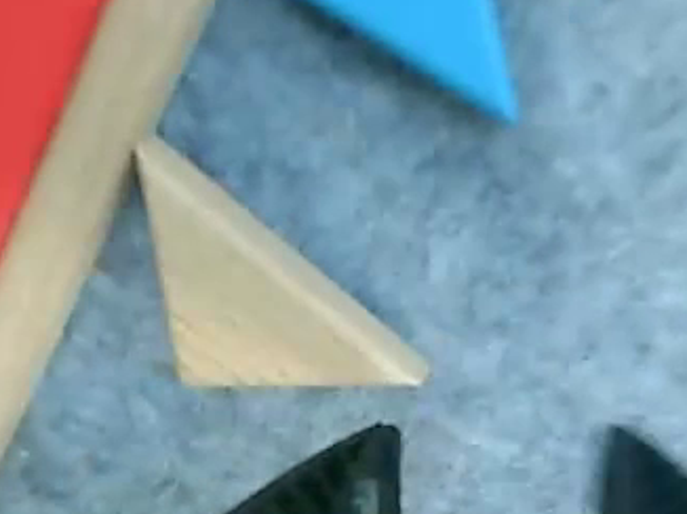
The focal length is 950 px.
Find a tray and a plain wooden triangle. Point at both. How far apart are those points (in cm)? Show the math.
Tray: pixel (129, 87), depth ≈ 11.6 cm
Plain wooden triangle: pixel (256, 300), depth ≈ 12.7 cm
Gap across the image ≈ 2.9 cm
Depth gap = 12.7 - 11.6 = 1.1 cm
Straight-line distance = √(gap across the image² + depth gap²) = √(2.9² + 1.1²) = 3.1 cm
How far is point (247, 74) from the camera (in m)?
0.124
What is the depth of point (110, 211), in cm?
12.5
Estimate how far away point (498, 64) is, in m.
0.114
